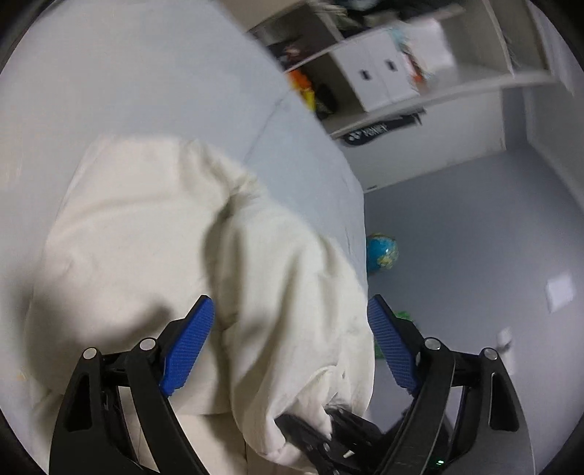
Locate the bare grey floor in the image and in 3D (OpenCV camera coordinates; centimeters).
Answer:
(476, 238), at (148.3, 0.4, 136.8)

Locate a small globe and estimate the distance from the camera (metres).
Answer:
(382, 251), 1.491 metres

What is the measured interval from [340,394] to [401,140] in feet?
6.919

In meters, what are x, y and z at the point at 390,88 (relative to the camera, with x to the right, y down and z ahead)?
(0.615, -0.930, 1.081)

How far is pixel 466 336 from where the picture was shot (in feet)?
3.455

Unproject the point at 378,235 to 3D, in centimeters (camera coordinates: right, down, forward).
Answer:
(63.5, -1.6, 157.0)

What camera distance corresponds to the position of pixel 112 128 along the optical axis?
0.178 metres

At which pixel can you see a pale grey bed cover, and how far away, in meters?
[138, 91], 0.211 meters

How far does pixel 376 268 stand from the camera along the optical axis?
155.0 cm

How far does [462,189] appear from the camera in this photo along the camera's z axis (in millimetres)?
1662

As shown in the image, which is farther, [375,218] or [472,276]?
[375,218]

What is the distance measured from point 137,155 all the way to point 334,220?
0.562m

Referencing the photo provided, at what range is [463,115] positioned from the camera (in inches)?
53.30

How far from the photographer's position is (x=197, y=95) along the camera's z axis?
0.310m

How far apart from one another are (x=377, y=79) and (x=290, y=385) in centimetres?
150.8

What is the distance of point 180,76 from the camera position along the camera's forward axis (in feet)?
0.924

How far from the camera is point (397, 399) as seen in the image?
1040 millimetres

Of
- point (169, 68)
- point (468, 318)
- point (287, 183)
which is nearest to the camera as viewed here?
point (169, 68)

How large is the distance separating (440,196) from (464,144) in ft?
2.095

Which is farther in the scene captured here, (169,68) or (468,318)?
(468,318)
